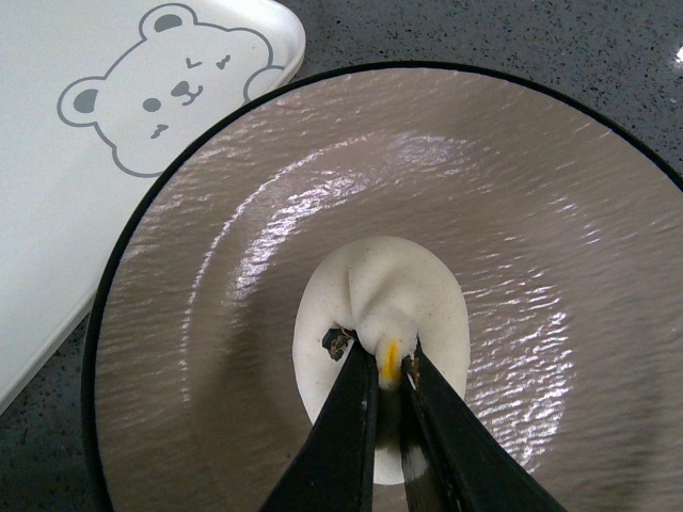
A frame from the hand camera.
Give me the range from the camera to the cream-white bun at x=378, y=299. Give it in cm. 9.0 cm
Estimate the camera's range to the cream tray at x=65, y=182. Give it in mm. 218 mm
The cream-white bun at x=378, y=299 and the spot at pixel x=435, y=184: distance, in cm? 9.8 cm
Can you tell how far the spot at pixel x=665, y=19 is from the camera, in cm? 23.9 cm
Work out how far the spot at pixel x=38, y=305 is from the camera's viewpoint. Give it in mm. 189 mm
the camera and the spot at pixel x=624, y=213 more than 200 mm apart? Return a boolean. False
